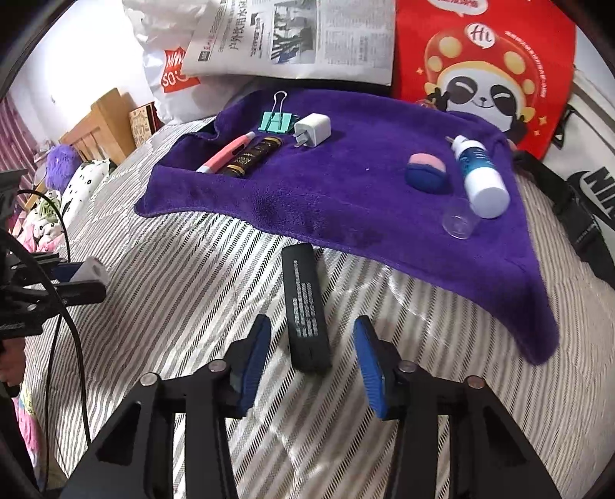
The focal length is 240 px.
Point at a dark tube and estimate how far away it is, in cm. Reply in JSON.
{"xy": [254, 156], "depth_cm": 20.9}
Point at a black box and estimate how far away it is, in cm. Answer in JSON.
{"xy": [306, 311], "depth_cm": 12.8}
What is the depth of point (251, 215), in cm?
16.5
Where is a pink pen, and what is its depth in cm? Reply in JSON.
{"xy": [227, 154], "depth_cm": 22.0}
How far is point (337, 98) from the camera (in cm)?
24.7
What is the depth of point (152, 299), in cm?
15.1
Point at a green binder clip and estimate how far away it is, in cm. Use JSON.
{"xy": [275, 121], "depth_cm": 24.5}
